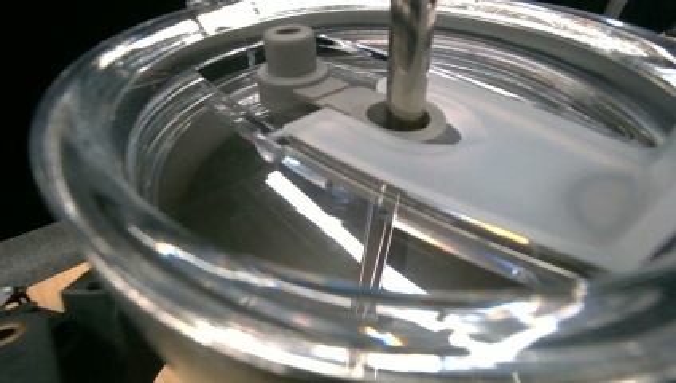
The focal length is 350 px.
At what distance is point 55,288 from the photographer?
0.473 metres
